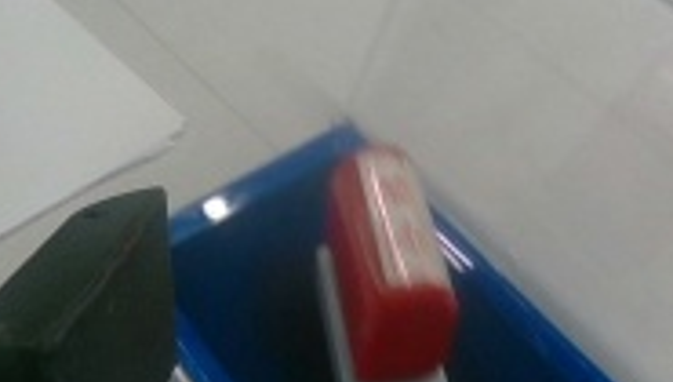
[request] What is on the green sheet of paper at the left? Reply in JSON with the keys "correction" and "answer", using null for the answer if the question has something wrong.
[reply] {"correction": "The sheet of paper at the left is white, not green.", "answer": null}
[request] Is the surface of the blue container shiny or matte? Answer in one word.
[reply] Shiny
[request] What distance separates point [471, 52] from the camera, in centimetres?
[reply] approx. 23cm
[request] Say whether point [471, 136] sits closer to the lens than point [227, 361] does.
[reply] no
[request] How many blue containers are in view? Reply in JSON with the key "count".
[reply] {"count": 1}
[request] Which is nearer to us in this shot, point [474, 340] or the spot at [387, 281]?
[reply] the spot at [387, 281]
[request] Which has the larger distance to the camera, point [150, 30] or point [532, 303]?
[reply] point [150, 30]
